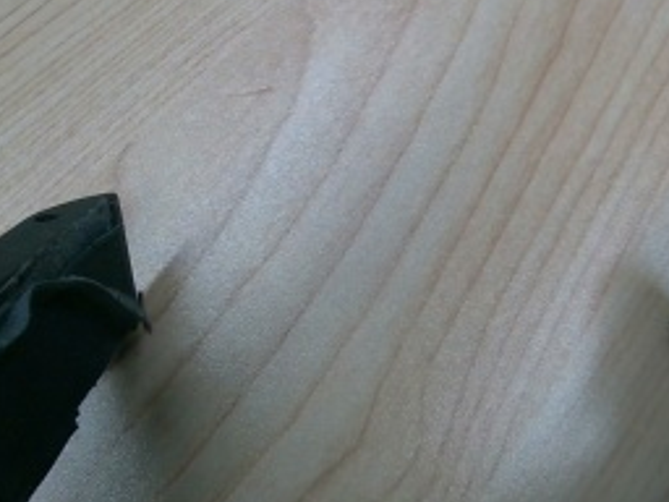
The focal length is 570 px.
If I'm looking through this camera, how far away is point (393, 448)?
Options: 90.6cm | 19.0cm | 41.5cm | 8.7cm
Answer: 8.7cm
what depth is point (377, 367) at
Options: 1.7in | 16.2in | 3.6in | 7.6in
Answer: 3.6in
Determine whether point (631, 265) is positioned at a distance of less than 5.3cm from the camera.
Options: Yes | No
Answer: No
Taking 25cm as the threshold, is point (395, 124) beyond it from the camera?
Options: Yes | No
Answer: No
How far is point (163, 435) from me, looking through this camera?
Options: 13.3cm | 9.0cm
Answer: 9.0cm
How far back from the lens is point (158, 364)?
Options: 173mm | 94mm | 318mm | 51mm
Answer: 94mm
